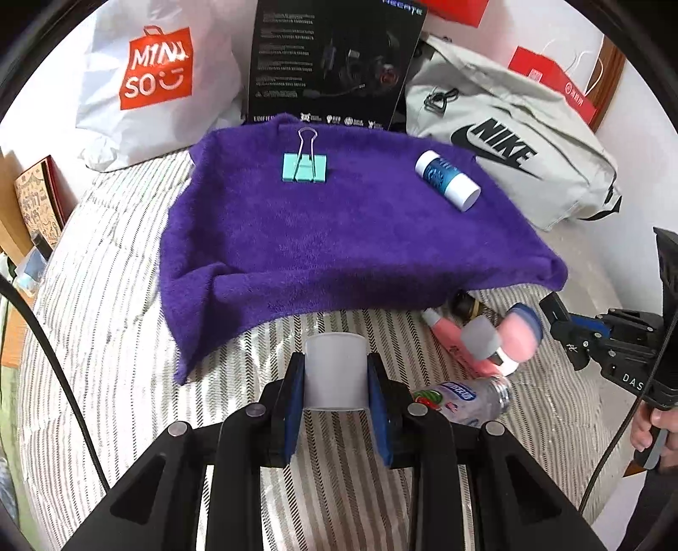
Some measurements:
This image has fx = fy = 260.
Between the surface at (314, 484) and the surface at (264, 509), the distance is 3 centimetres.
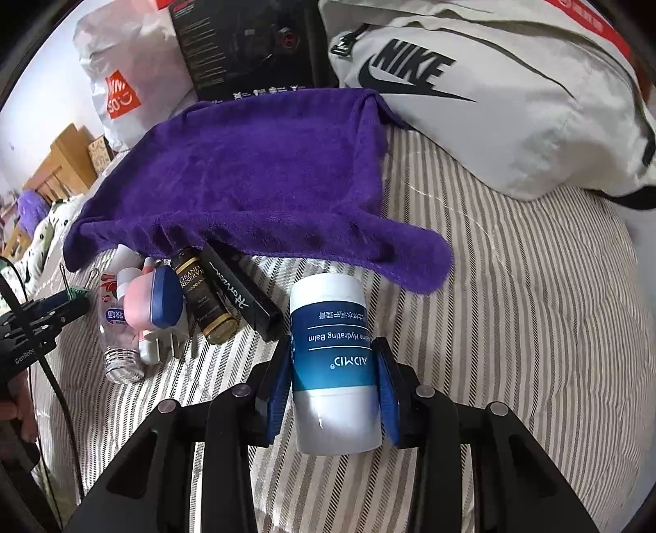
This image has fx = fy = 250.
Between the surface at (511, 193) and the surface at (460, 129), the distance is 7 centimetres.
